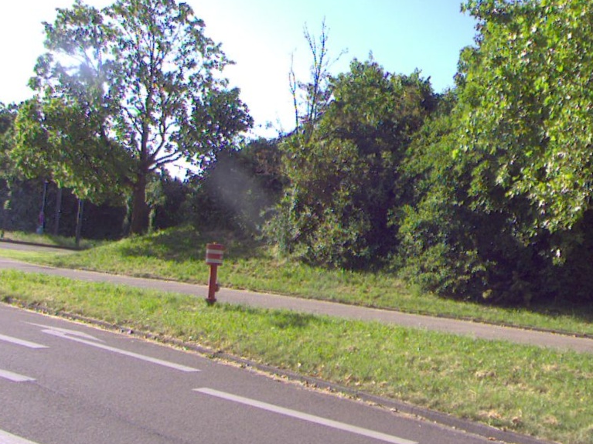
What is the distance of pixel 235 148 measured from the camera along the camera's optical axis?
33616 mm

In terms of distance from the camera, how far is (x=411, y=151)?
77.1 ft

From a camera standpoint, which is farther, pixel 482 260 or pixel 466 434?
pixel 482 260

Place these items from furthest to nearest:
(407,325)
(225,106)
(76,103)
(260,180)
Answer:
1. (76,103)
2. (225,106)
3. (260,180)
4. (407,325)

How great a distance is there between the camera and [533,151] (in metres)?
16.8

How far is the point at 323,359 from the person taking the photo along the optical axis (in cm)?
1128

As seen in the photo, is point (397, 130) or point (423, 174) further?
point (397, 130)

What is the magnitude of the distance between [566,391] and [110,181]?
2612 centimetres

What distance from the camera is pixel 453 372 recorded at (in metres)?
10.2

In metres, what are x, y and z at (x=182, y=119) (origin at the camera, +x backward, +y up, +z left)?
(-36.21, 4.38, 4.94)

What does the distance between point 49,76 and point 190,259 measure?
14.6 meters

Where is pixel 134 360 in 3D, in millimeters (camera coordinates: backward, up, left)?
(-10849, -1854, 2200)

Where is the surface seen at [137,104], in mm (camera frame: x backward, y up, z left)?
(-33126, 4529, 6335)

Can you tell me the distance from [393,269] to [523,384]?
1231 cm

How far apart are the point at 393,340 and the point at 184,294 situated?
860cm

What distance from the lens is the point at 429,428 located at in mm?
8089

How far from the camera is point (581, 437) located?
24.4 ft

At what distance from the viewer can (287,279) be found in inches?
924

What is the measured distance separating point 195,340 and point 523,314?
9187 mm

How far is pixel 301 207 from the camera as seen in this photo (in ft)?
85.3

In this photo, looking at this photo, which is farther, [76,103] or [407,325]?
[76,103]

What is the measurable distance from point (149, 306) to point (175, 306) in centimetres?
51

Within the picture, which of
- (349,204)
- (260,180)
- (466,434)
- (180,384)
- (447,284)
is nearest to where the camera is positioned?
(466,434)
